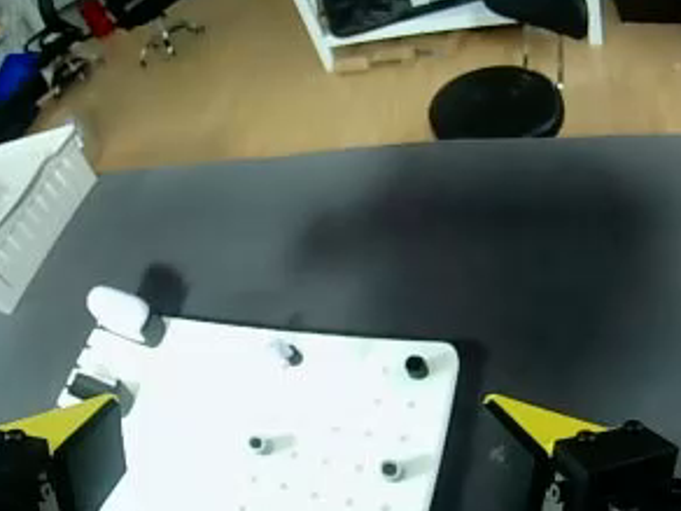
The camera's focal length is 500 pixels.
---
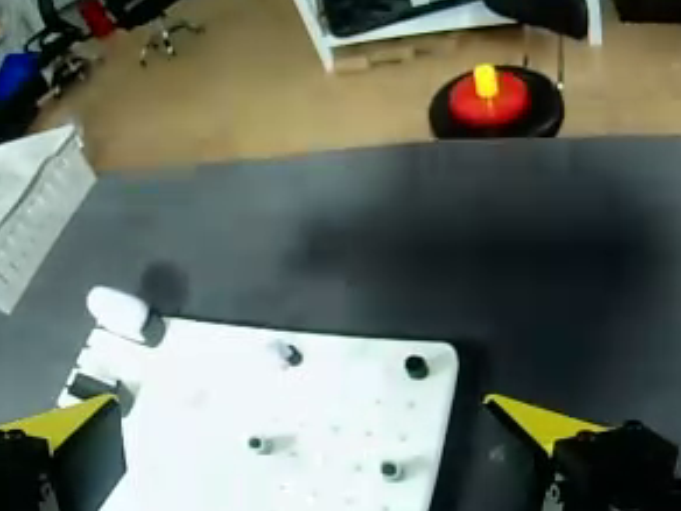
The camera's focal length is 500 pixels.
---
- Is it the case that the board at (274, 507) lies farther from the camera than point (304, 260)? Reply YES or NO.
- NO
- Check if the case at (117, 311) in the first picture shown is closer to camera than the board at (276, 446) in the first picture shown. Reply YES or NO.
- NO
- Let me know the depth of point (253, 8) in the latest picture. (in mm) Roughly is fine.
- 2976 millimeters or so.
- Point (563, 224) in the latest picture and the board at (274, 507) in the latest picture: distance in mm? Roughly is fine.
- Best guess: 253 millimeters.
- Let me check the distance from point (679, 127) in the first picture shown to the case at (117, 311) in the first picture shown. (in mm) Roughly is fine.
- About 1542 millimeters.
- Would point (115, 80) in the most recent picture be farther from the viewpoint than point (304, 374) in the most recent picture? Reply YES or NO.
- YES
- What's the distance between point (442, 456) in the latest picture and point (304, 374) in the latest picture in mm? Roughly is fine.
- Straight line: 100 millimeters.
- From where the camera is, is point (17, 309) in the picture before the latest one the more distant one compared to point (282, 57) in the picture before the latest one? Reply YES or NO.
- NO
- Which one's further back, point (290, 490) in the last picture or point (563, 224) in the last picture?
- That would be point (563, 224) in the last picture.
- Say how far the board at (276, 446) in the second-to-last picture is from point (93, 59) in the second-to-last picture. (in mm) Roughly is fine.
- roughly 4272 millimeters
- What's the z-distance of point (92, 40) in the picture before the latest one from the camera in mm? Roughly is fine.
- 4029 millimeters, roughly.
